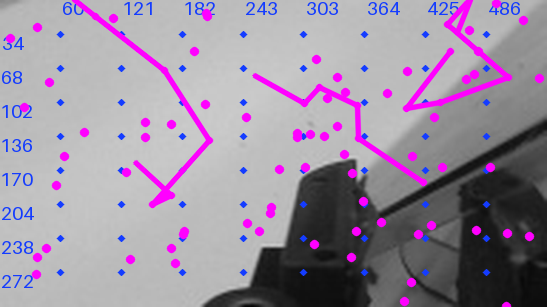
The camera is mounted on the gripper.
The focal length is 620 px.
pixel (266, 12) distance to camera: 37.5 cm.
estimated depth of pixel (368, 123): 27.7 cm.
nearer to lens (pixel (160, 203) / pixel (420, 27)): Pixel (160, 203).
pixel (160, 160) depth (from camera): 27.0 cm.
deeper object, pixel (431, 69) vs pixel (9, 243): Pixel (431, 69).
